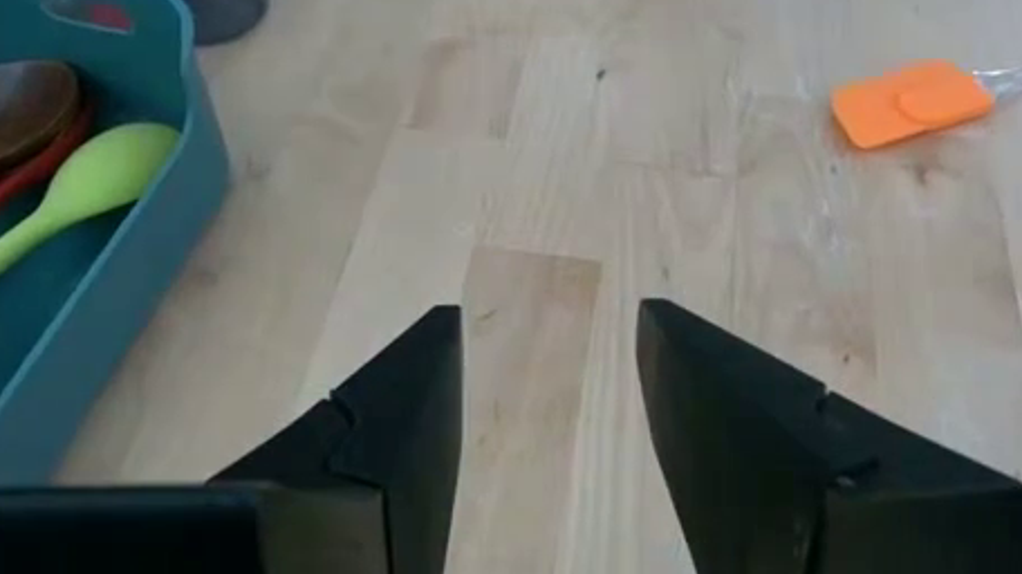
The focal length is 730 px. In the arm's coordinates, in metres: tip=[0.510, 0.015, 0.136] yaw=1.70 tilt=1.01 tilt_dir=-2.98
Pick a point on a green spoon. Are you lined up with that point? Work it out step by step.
Green spoon: at (104, 178)
Spot straight below the gripper: (540, 539)
Error right in the picture ≈ -0.158 m
Error up in the picture ≈ 0.122 m
Picture right, in the arm's axes = (cos(yaw), sin(yaw)) = (cos(1.70), sin(1.70)) = (-0.129, 0.992)
Picture up, in the arm's axes = (-sin(yaw), cos(yaw)) = (-0.992, -0.129)
Move = error right * picture right + error up * picture up = -0.158 * (-0.129, 0.992) + 0.122 * (-0.992, -0.129) = (-0.101, -0.172) m
Goal = tip + move = (0.510, 0.015) + (-0.101, -0.172) = (0.409, -0.157) m
Distance to move = sqrt((-0.101)^2 + (-0.172)^2) = 0.199 m
Lined up (within 0.02 m)? 0.199 >= 0.02, so no
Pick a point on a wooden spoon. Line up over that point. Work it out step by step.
Wooden spoon: at (5, 113)
Spot straight below the gripper: (540, 539)
Error right in the picture ≈ -0.203 m
Error up in the picture ≈ 0.150 m
Picture right, in the arm's axes = (cos(yaw), sin(yaw)) = (cos(1.70), sin(1.70)) = (-0.129, 0.992)
Picture up, in the arm's axes = (-sin(yaw), cos(yaw)) = (-0.992, -0.129)
Move = error right * picture right + error up * picture up = -0.203 * (-0.129, 0.992) + 0.150 * (-0.992, -0.129) = (-0.123, -0.221) m
Goal = tip + move = (0.510, 0.015) + (-0.123, -0.221) = (0.387, -0.206) m
Distance to move = sqrt((-0.123)^2 + (-0.221)^2) = 0.253 m
Lined up before the move (within 0.02 m)? 0.253 >= 0.02, so no
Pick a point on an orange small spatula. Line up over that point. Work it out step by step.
Orange small spatula: at (931, 95)
Spot straight below the gripper: (540, 539)
Error right in the picture ≈ 0.164 m
Error up in the picture ≈ 0.156 m
Picture right, in the arm's axes = (cos(yaw), sin(yaw)) = (cos(1.70), sin(1.70)) = (-0.129, 0.992)
Picture up, in the arm's axes = (-sin(yaw), cos(yaw)) = (-0.992, -0.129)
Move = error right * picture right + error up * picture up = 0.164 * (-0.129, 0.992) + 0.156 * (-0.992, -0.129) = (-0.176, 0.143) m
Goal = tip + move = (0.510, 0.015) + (-0.176, 0.143) = (0.334, 0.158) m
Distance to move = sqrt((-0.176)^2 + 0.143^2) = 0.227 m
Lined up before the move (within 0.02 m)? 0.227 >= 0.02, so no
